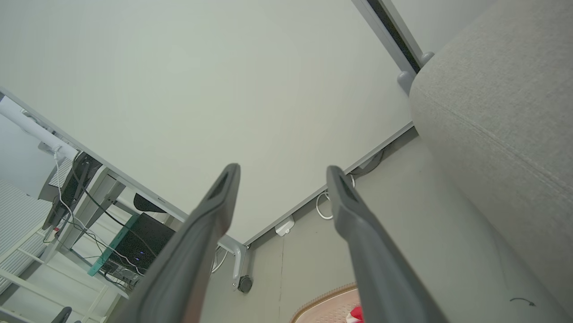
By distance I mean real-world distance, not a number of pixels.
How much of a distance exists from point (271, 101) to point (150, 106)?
15.53 inches

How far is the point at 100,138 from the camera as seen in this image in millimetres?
766

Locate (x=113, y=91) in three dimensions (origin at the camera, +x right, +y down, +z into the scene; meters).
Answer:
(-0.546, -0.219, 0.681)

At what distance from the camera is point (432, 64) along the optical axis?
38.2cm

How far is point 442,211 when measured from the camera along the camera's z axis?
55.1cm

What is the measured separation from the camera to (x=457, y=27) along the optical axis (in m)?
0.587

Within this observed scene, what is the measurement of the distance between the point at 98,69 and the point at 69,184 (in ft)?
2.321

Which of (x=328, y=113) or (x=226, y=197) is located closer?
(x=226, y=197)

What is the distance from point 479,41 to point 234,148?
0.677 metres

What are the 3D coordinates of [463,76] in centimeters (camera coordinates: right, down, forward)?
(25.0, -11.6, 29.5)

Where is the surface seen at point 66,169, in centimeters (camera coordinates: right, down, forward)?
(-110.9, 4.7, 107.1)

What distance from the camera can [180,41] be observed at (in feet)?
1.999

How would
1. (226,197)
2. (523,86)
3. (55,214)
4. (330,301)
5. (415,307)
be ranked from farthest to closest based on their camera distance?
(55,214) > (330,301) > (523,86) > (226,197) > (415,307)

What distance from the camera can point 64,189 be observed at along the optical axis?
1.031 meters

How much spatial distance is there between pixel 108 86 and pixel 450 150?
0.902 meters

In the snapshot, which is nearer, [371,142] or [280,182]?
[371,142]

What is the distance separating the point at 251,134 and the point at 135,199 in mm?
1397

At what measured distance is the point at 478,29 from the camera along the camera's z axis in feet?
1.077

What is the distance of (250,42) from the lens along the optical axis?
2.004 ft

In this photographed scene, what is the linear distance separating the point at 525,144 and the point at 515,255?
0.350 m

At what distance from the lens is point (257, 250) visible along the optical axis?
3.513 feet

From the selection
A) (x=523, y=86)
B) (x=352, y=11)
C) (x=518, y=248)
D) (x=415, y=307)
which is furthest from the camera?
(x=352, y=11)
